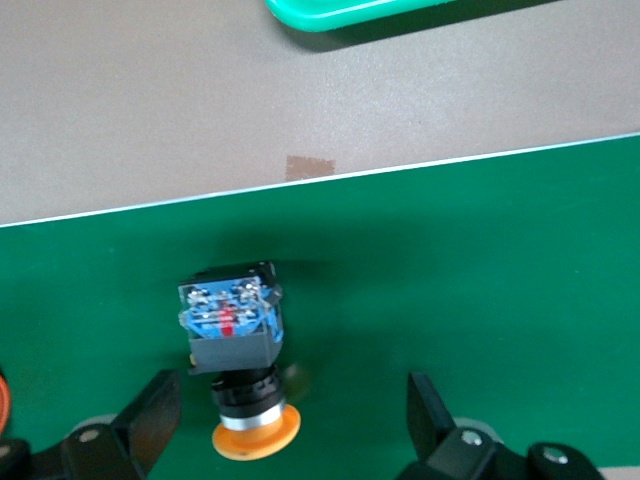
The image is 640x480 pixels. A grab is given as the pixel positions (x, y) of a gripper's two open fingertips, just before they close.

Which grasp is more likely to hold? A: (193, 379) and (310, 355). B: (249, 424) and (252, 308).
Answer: A

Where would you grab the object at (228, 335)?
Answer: [[185, 354], [308, 337]]

